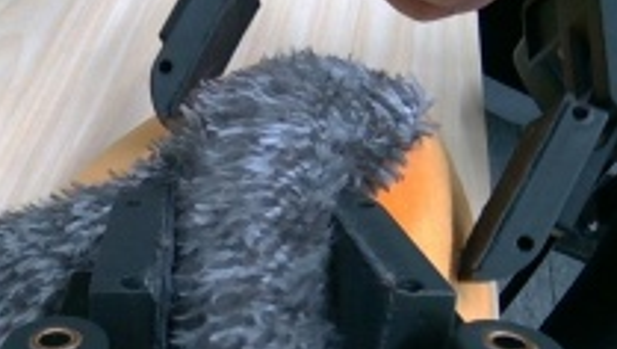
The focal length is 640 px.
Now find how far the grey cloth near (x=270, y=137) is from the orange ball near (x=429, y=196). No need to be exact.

Just about 0.05 m.

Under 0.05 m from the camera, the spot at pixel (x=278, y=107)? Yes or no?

no

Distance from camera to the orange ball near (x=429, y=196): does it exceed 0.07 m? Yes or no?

yes

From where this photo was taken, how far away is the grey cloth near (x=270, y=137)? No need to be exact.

Maybe 0.11 m.

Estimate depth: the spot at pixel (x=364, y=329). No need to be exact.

0.08 m, roughly.

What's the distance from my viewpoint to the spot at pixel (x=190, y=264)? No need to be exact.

Around 0.09 m.

